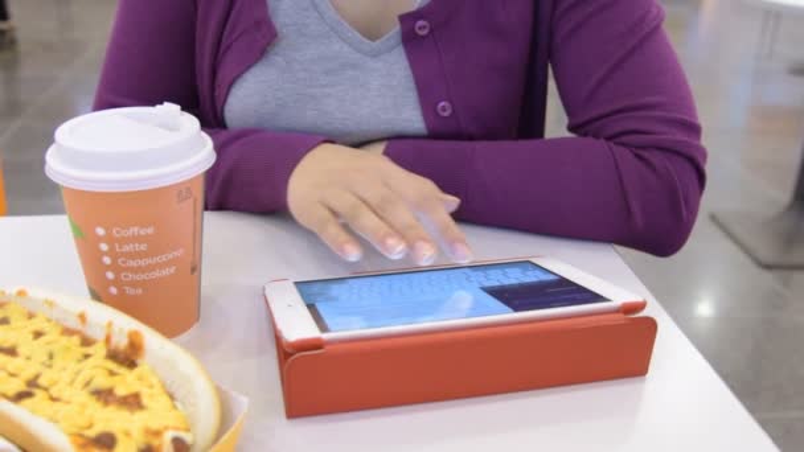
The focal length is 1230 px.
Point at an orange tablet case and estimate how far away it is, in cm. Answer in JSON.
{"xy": [464, 362], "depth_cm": 64.1}
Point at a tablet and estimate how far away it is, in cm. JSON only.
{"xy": [437, 300], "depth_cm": 67.5}
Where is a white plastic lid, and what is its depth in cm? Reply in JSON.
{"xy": [128, 150], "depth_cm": 62.9}
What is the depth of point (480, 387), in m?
0.650
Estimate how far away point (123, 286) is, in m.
0.666
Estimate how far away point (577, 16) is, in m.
0.922
